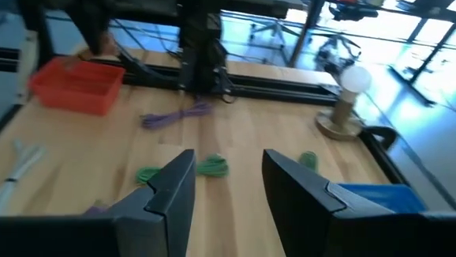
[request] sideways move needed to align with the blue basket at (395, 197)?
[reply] right 29.1 cm
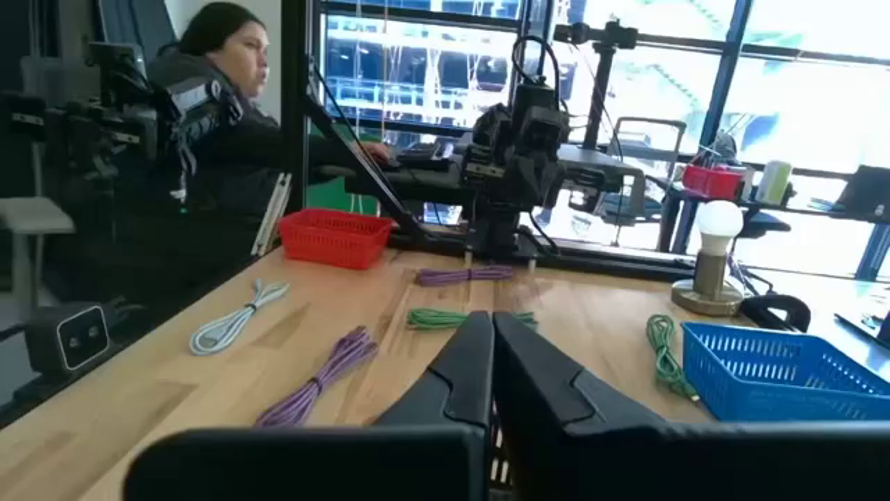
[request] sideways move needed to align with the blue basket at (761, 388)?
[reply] right 25.0 cm
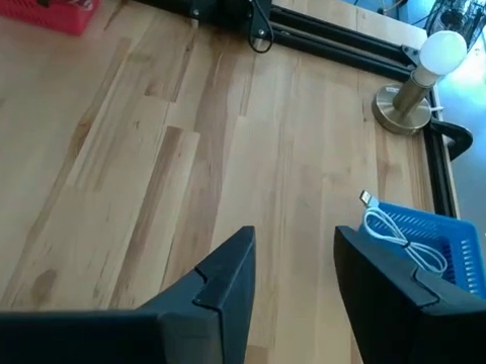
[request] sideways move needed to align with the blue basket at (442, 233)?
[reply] right 22.5 cm
